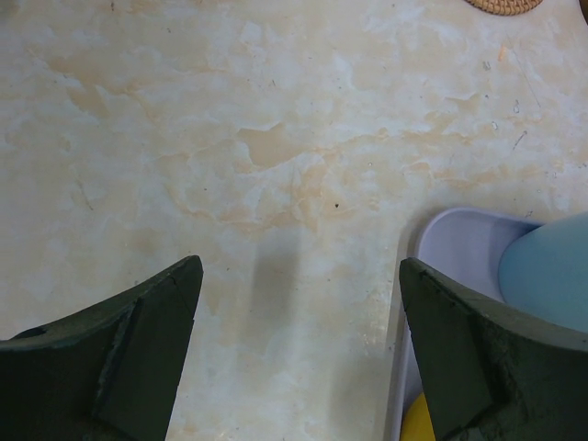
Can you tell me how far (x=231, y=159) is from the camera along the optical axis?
226 mm

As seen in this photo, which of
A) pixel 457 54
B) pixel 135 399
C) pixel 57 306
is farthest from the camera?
pixel 457 54

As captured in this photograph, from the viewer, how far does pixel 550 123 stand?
268mm

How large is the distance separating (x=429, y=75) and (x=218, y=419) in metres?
0.27

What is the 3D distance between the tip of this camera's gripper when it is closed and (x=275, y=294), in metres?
0.08

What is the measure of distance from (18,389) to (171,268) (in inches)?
2.92

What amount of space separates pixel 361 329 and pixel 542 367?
6.63 inches

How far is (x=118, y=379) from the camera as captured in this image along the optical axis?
0.273ft

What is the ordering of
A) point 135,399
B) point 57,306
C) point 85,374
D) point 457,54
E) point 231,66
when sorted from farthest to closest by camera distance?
point 457,54
point 231,66
point 57,306
point 135,399
point 85,374

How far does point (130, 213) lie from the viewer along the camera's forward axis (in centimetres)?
21.3

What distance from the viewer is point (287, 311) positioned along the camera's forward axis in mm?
219

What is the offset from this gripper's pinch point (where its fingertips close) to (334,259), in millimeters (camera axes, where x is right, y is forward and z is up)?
(22, 79, -5)

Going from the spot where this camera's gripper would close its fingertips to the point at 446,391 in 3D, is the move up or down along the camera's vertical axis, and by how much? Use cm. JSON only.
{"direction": "down", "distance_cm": 3.0}

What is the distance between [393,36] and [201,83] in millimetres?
141

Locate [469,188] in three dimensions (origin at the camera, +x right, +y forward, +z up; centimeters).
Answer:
(12.0, 25.0, 2.3)

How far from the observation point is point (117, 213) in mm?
212

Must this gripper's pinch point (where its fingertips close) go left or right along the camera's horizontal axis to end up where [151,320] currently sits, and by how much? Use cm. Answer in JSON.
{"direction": "left", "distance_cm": 4.3}

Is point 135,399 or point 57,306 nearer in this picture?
point 135,399

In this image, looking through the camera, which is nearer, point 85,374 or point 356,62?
point 85,374

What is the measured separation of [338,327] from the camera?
0.22 meters

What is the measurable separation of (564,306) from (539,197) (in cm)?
10.5

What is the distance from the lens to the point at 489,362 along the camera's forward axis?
79 mm

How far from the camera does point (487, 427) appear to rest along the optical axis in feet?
0.26

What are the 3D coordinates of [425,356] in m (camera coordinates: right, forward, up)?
(0.042, 0.119, -0.045)

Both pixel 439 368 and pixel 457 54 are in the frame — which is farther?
pixel 457 54

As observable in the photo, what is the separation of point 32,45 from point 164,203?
127 mm

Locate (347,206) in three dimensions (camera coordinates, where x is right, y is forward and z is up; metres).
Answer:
(0.032, 0.234, 0.010)
